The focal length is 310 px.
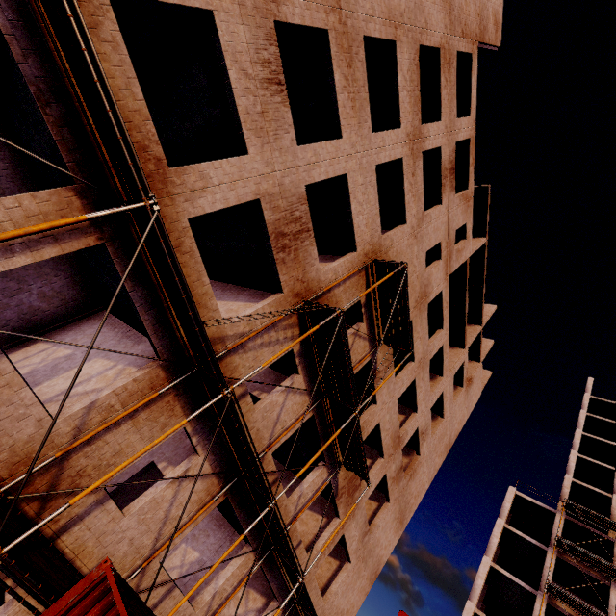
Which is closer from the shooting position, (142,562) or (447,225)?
(142,562)

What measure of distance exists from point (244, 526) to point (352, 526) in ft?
26.6

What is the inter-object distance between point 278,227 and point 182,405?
18.2 ft

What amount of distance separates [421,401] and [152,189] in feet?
61.7

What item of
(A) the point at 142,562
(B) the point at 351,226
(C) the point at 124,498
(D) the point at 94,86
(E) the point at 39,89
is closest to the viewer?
(D) the point at 94,86

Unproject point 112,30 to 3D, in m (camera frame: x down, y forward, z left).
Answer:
(-5.08, 5.63, 3.58)

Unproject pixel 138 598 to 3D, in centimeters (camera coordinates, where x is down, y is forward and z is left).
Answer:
(537, 570, 315)

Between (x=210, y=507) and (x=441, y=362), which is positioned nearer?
(x=210, y=507)

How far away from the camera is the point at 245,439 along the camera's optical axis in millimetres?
7332

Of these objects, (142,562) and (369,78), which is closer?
(142,562)

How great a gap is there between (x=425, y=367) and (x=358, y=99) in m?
14.9

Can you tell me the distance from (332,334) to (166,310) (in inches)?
196

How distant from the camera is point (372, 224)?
12539mm

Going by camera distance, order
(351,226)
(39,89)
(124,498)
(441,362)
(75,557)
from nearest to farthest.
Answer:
1. (39,89)
2. (75,557)
3. (351,226)
4. (124,498)
5. (441,362)

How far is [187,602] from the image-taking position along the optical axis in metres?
9.09

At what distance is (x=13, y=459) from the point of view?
18.6 ft

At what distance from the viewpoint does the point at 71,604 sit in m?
4.79

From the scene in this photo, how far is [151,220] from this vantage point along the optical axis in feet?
16.4

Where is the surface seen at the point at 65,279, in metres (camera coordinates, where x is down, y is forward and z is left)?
(-1.12, 12.14, 9.54)

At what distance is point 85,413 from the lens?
6.38m

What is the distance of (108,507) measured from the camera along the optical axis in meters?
7.03

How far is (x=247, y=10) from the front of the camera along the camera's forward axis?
736 centimetres

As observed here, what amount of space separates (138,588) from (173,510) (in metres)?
1.96
